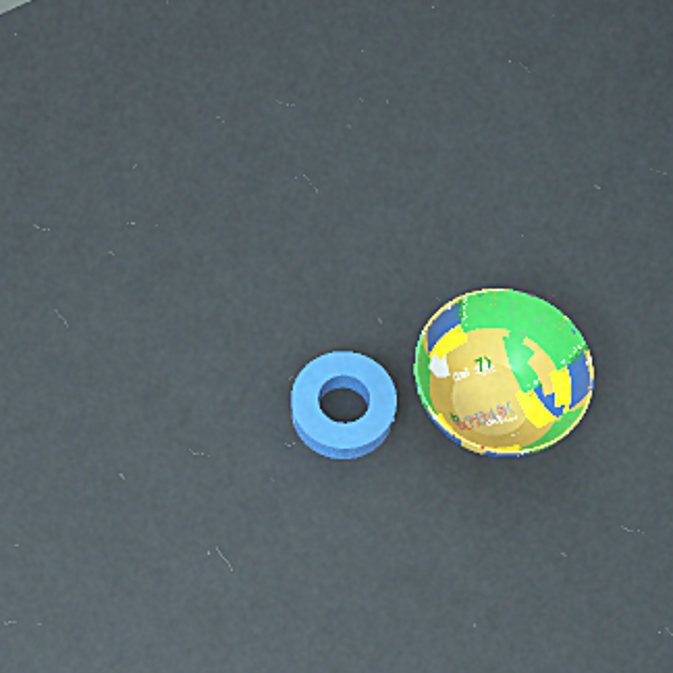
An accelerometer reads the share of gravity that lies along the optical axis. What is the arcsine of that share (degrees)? Around 63°.
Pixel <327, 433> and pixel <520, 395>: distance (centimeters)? Around 13 cm.
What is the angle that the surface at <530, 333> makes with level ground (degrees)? Around 57°.
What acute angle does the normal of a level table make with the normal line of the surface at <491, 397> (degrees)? Around 0°.
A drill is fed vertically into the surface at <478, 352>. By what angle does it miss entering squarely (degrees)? Around 43°.
